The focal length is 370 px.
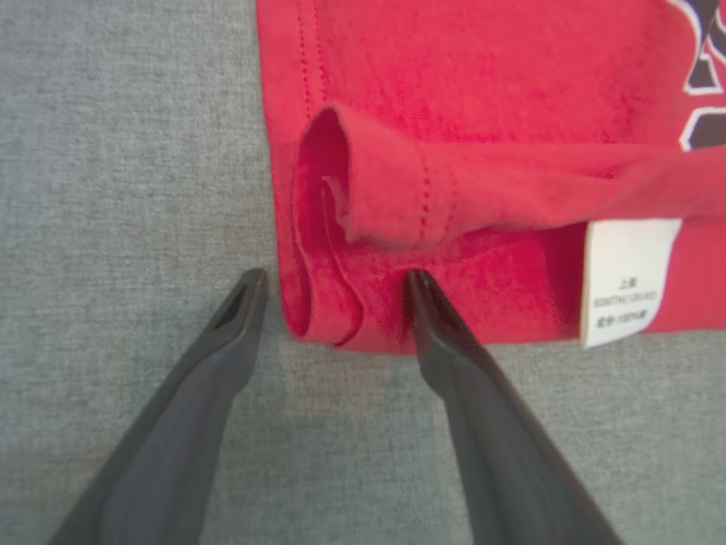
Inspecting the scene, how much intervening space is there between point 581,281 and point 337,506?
87 millimetres

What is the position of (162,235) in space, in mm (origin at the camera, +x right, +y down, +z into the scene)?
(-48, -9, 84)

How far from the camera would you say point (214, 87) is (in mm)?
90

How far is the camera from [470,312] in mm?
102

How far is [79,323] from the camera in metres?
0.079

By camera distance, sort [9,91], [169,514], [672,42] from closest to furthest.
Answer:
1. [169,514]
2. [9,91]
3. [672,42]

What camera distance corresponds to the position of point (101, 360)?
80mm

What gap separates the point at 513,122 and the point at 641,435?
98mm

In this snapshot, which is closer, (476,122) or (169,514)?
(169,514)

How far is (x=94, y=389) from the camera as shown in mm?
79

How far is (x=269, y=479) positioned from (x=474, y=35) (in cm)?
13.2

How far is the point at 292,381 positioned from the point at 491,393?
4.5 centimetres

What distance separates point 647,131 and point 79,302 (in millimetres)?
166

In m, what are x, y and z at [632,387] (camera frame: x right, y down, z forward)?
(0.078, 0.033, 0.114)

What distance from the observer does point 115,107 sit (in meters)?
0.084

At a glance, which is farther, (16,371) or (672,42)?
(672,42)

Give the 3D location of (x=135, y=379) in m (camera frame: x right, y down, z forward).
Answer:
(-0.052, 0.025, 0.081)

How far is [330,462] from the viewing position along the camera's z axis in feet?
0.300

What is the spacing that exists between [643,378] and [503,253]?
0.189 ft

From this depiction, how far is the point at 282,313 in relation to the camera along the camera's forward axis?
9.0cm

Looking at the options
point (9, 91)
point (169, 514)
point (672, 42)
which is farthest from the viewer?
point (672, 42)

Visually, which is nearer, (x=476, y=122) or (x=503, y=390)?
(x=503, y=390)

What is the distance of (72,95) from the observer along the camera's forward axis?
0.082m
